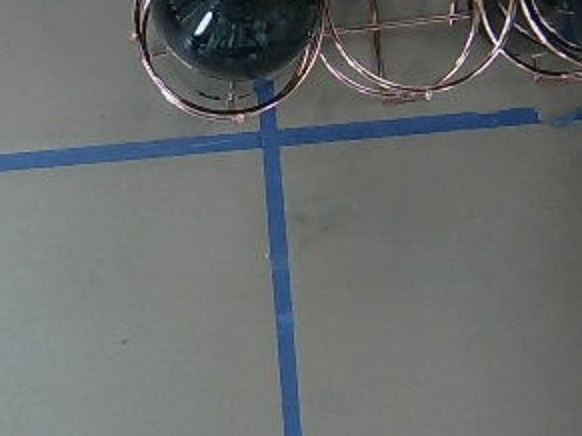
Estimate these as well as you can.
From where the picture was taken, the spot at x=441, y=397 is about 54 centimetres away.
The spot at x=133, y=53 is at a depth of 51 centimetres.
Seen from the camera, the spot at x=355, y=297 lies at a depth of 54 centimetres.
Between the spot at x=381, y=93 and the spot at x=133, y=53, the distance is 14 centimetres.
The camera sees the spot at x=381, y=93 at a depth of 48 centimetres.
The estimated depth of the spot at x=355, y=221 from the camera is 53 centimetres.
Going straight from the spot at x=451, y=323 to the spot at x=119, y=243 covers 19 centimetres.
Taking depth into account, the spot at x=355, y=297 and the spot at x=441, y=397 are 8 centimetres apart.
